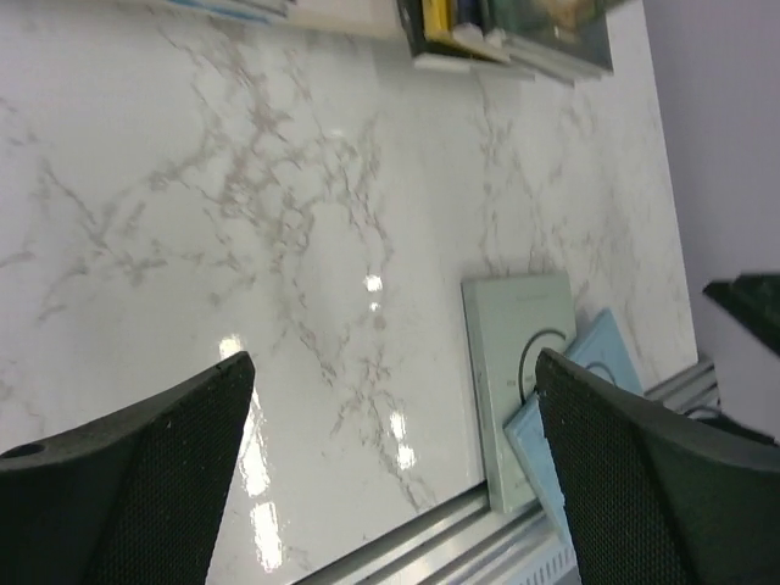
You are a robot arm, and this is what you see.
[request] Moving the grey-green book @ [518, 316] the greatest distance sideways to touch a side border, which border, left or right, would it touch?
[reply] left
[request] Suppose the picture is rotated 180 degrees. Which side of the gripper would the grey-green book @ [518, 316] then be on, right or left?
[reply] left
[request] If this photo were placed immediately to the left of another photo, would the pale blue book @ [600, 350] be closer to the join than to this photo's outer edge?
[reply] yes
